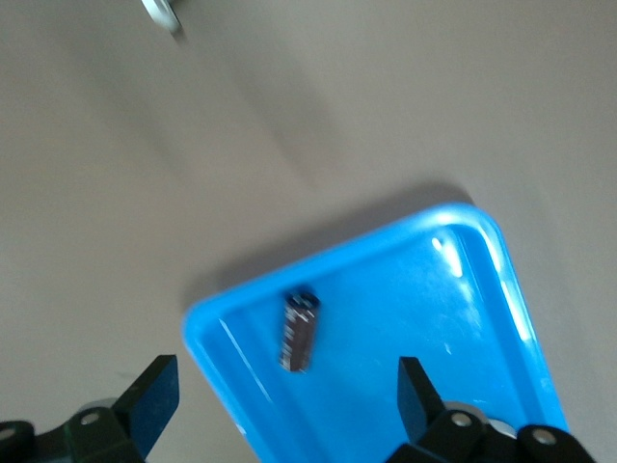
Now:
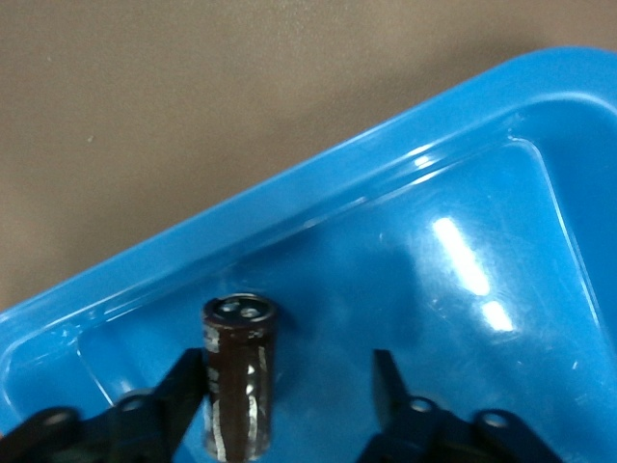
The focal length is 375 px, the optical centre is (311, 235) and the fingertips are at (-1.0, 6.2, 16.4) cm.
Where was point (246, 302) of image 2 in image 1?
[306, 299]
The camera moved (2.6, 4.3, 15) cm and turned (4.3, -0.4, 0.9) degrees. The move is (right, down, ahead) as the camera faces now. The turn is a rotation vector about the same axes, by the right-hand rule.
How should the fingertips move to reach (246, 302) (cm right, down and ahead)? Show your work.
In image 1: (306, 299)
Lens distortion: small
Without the rotation = (306, 299) rotated by (-4.3, 0.4, -0.9) degrees = (310, 328)
Shift in x = 310 - 246 = 64 px
Pixels from centre = 310 - 311 = -1 px
Depth = (focal length · move right - pixels from centre · move ahead) / shift = (375 · 2.6 - (-1) · 15) / 64 = (975 - (-15)) / 64 = 990 / 64 = 15.5 cm
Right of the camera = (x - centre x) · depth / focal length = (246 - 311) · 15.5 / 375 = -2.7 cm
Down from the camera = (y - centre y) · depth / focal length = (302 - 235) · 15.5 / 375 = 2.8 cm
Offset = (right, down, depth) - fingertips = (-2.7, 2.8, 15.5) - (-1.0, 6.2, 16.4) = (-1.7, -3.4, -0.9) cm
Between the fingers? no
